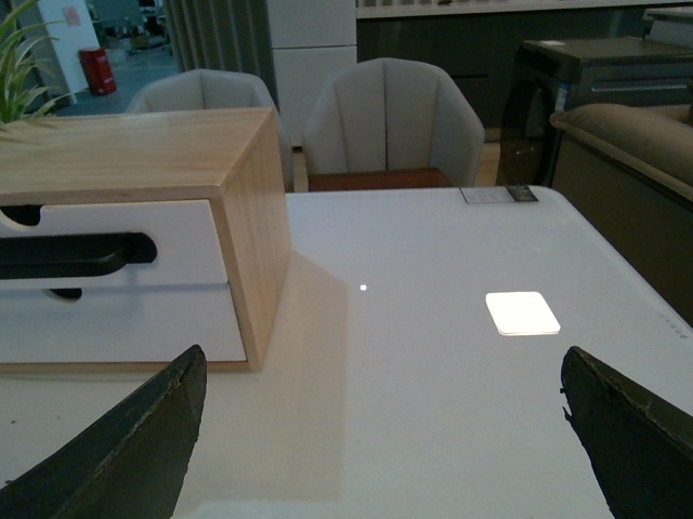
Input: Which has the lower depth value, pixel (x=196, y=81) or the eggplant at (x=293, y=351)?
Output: no eggplant in this image
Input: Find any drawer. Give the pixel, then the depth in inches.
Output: (x=179, y=231), 14 inches
